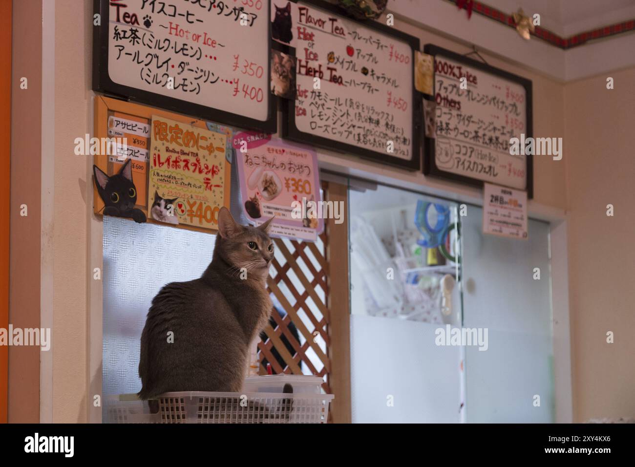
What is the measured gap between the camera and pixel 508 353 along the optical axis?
3035 mm

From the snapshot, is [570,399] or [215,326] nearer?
[215,326]

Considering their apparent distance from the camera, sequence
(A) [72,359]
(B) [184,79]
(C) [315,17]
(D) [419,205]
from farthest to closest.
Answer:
(D) [419,205] > (C) [315,17] > (B) [184,79] > (A) [72,359]

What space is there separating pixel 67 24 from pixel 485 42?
1736 mm

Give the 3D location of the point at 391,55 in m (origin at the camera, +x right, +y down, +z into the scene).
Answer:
(0.25, -0.60, 2.62)

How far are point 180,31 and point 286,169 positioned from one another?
1.61ft

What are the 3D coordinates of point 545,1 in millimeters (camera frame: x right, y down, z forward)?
(972, -986, 3301)

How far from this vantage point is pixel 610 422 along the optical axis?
8.69 feet

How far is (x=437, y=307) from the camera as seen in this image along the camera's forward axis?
288 centimetres

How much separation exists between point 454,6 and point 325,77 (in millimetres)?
772

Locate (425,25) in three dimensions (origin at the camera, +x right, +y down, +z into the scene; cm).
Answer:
(38, -74, 275)

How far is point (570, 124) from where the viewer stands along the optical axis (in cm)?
332

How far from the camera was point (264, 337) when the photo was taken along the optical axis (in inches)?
89.3

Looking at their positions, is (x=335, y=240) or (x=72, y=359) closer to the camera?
(x=72, y=359)

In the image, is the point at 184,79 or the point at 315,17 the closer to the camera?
the point at 184,79

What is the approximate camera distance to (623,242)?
10.2ft

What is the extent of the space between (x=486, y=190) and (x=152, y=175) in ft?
4.78

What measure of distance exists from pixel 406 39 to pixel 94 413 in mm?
1643

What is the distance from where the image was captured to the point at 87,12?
1830mm

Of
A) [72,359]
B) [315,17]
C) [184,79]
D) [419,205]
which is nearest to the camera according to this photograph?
[72,359]

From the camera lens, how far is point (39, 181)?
5.58 ft

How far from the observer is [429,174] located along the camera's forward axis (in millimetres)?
2711

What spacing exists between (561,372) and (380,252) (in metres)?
0.94
